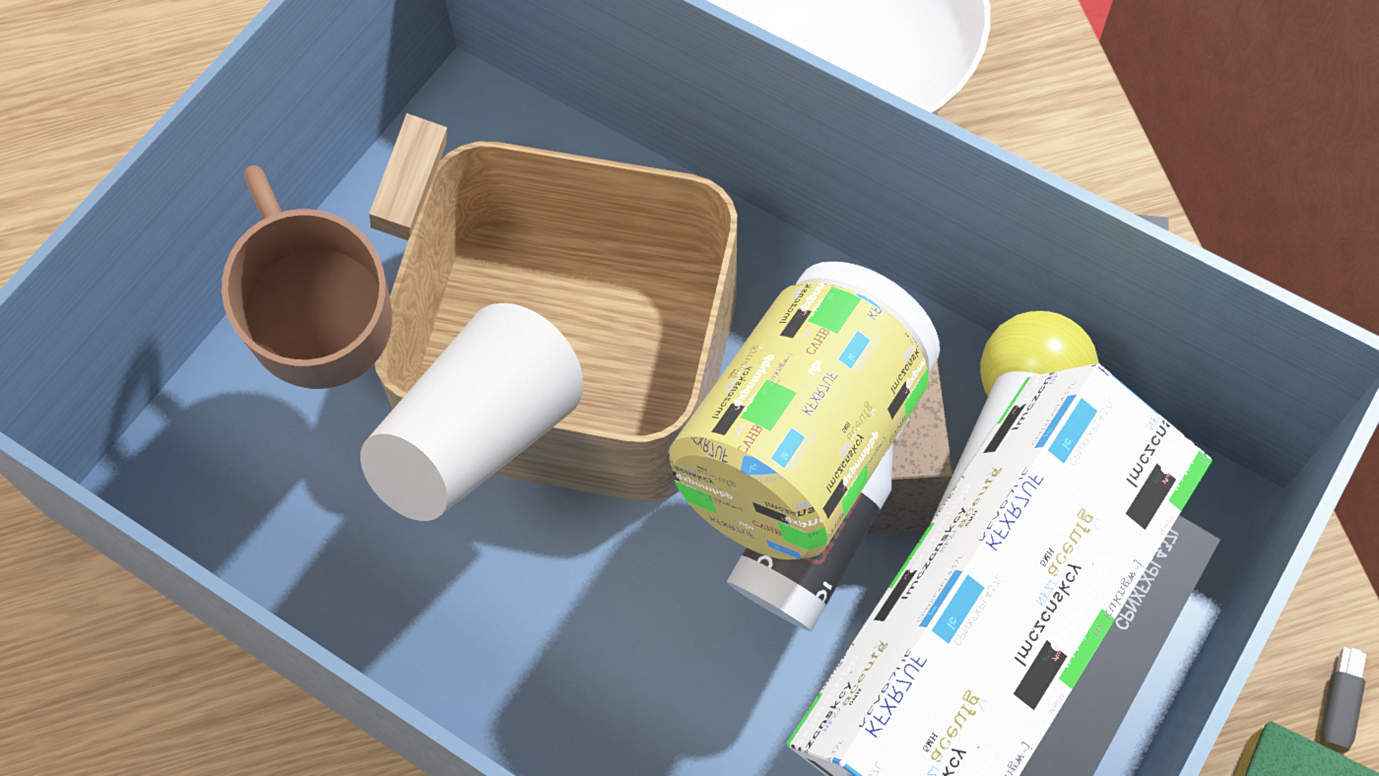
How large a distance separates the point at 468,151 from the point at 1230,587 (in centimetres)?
49.5

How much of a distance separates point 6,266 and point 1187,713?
740 mm

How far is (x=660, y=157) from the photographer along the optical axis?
40.23 inches

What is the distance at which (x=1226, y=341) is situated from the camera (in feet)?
2.730

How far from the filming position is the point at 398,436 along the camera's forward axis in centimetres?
74.1

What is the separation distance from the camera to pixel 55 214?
3.337ft

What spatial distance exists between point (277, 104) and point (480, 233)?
14.8cm

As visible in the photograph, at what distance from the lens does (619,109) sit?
1005 millimetres

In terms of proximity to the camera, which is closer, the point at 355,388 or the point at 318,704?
the point at 318,704

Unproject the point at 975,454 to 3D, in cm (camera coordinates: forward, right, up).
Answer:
(78.0, 13.9, -3.2)

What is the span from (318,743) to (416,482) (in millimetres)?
201

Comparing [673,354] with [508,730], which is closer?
[508,730]

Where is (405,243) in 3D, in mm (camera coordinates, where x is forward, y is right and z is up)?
(998, -176, 90)

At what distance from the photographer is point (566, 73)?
1006mm

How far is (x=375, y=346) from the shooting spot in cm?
83.3

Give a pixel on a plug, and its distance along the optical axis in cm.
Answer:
(1344,702), 85.1 cm

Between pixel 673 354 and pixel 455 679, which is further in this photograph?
pixel 673 354

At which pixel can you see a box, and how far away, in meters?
(1007,587), 0.682 meters

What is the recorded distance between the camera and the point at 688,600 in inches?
35.24
